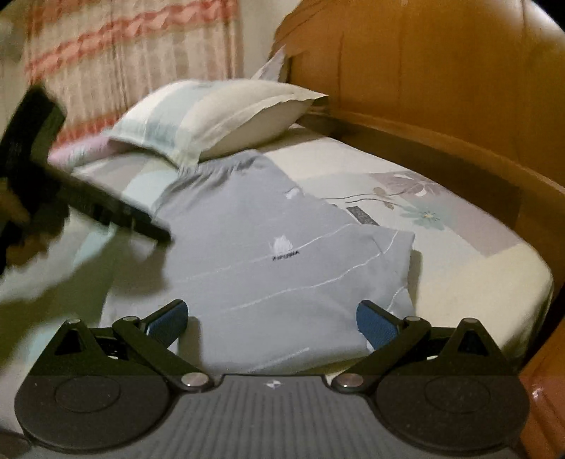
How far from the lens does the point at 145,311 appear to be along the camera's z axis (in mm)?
151

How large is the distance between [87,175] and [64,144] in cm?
220.2

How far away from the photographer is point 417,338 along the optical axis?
2.83 inches

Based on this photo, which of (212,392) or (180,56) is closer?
(212,392)

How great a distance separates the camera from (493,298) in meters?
0.140

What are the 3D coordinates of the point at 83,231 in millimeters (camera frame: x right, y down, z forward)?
(-277, -16, 311)

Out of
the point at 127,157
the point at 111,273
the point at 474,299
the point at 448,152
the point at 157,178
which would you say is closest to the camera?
the point at 474,299

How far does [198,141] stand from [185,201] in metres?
0.211

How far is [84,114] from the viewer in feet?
6.133

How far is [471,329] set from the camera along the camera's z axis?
0.067 metres

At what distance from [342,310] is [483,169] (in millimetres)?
269

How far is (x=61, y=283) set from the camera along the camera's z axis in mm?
209

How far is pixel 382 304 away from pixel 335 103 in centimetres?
64.8

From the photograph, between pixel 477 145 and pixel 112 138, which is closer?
pixel 477 145

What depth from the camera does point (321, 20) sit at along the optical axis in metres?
0.630

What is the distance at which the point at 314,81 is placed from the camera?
72.3cm

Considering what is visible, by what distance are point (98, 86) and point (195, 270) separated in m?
2.745

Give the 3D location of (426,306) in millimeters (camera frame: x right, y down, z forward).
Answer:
(100, 42, 148)

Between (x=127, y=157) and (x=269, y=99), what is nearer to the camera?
(x=269, y=99)

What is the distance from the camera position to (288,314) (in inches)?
5.48

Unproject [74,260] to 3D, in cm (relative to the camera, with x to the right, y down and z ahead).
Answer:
(-23.6, 2.1, 24.6)

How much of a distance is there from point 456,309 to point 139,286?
0.223 meters

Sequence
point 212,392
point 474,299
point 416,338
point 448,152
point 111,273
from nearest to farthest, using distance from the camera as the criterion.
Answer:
1. point 212,392
2. point 416,338
3. point 474,299
4. point 111,273
5. point 448,152
